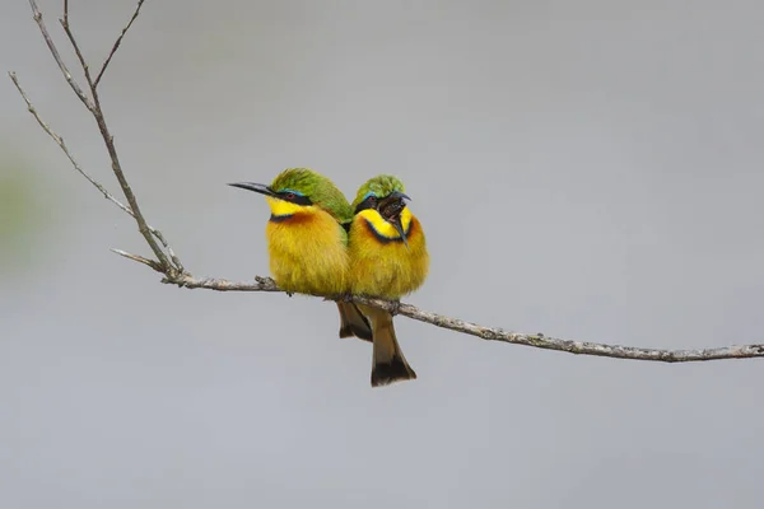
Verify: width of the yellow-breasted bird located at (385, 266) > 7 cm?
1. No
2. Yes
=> 1.
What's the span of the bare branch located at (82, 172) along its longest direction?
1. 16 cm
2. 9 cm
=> 1.
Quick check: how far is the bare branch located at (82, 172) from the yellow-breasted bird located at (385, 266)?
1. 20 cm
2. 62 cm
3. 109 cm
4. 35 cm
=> 1.
